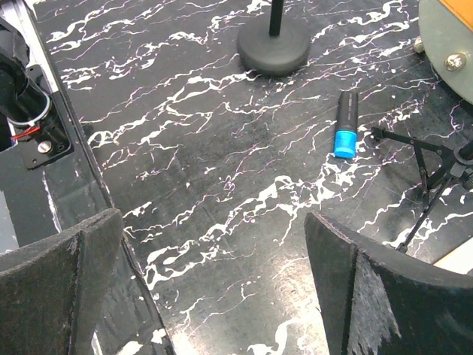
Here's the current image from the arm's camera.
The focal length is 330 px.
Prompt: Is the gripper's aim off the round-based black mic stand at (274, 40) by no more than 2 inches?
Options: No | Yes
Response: No

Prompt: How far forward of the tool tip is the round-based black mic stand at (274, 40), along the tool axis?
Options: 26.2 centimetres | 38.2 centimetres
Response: 38.2 centimetres

